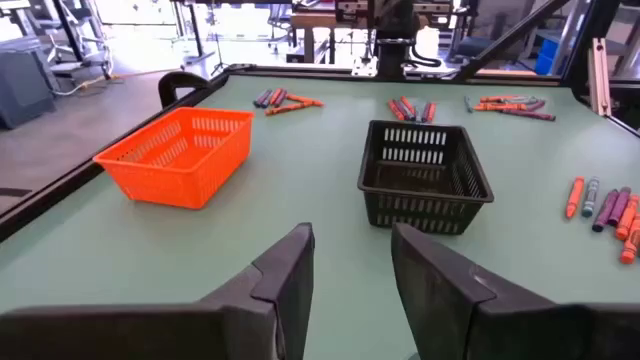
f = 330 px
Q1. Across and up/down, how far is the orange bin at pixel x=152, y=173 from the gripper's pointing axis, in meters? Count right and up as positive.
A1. (-0.191, -0.052)

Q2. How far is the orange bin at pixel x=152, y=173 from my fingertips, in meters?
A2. 0.300

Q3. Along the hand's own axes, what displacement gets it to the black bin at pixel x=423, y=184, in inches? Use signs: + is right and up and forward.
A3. (4.5, -3.5, 11.4)

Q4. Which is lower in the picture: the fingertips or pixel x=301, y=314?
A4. pixel x=301, y=314

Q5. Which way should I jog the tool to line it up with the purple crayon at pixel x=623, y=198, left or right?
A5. right

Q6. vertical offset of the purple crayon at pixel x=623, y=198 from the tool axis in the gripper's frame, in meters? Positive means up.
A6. -0.089

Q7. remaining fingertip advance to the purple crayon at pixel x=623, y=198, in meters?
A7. 0.246

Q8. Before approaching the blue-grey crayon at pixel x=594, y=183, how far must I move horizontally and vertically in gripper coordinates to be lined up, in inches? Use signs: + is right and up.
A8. (13.0, -3.3)

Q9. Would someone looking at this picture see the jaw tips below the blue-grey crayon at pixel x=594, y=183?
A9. yes

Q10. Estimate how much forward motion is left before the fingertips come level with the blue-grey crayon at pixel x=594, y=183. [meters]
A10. 0.283

